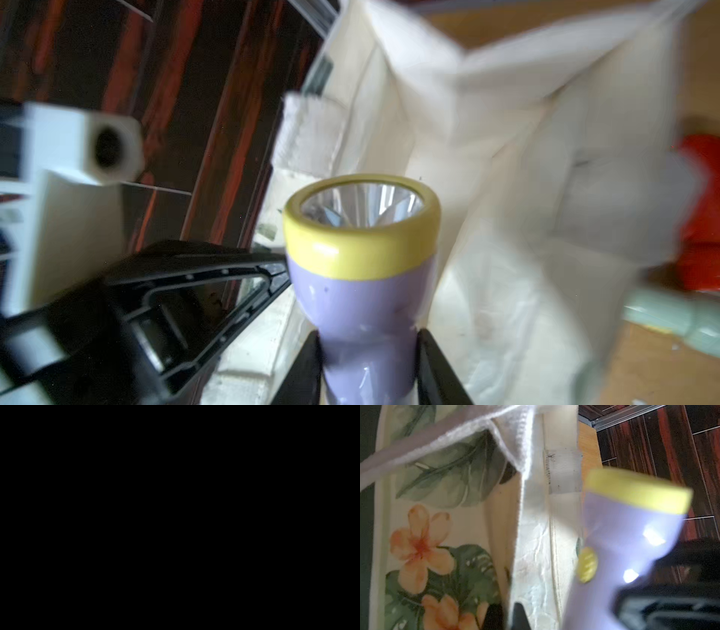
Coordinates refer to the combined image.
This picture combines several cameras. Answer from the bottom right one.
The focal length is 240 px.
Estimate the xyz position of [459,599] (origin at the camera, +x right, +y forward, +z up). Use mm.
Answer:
(-34, 103, -32)

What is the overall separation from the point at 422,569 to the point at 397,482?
4.3 centimetres

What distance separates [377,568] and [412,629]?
0.115 feet

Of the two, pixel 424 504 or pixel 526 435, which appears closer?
pixel 526 435

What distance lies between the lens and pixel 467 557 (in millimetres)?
102

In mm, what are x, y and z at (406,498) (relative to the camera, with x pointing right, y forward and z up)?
(-67, 112, 8)

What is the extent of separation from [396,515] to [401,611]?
43 millimetres

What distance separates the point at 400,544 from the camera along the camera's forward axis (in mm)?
113

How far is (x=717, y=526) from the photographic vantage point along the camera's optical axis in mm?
775

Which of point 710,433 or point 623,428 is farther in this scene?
point 623,428

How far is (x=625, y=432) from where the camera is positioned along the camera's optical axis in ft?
2.85

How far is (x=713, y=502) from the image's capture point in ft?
2.53

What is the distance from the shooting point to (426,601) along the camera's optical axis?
0.11 m

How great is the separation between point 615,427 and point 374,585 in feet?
2.97

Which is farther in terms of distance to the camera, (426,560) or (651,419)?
(651,419)

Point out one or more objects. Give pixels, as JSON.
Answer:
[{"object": "lilac flashlight", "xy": [606, 559]}]

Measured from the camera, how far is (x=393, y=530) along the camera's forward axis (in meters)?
0.12

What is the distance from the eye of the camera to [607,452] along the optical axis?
0.90m
